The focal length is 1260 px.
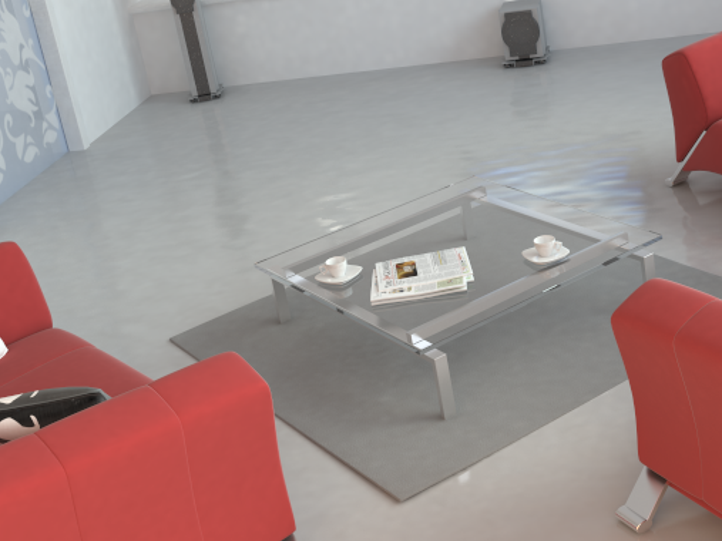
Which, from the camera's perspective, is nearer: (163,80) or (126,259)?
(126,259)

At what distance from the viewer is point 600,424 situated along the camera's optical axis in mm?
4028

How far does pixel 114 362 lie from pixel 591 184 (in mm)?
2672

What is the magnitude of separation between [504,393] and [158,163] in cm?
379

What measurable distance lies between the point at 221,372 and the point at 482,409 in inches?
46.6

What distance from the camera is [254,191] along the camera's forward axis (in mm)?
6752

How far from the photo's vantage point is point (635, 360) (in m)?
3.35

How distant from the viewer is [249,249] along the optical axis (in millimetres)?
5989

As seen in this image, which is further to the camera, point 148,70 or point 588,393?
point 148,70

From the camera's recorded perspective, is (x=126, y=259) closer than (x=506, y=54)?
Yes

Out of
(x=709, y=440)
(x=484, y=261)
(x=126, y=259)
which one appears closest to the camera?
(x=709, y=440)

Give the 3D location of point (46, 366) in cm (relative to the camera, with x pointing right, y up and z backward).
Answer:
(-102, -31, -426)

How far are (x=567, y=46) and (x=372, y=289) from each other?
14.2 ft

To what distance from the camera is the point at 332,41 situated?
8.67 metres

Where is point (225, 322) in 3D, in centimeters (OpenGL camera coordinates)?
(-55, -21, -525)

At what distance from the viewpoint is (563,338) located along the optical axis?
4587mm

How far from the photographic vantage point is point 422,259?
4670 mm

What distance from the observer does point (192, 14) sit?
8.47m

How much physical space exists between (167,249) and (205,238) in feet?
0.63

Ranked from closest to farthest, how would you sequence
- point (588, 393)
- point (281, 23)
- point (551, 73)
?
point (588, 393) < point (551, 73) < point (281, 23)

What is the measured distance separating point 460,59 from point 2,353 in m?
4.84

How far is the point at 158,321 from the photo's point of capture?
543 centimetres

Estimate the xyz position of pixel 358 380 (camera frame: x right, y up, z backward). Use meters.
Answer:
(-0.01, -0.39, -4.59)
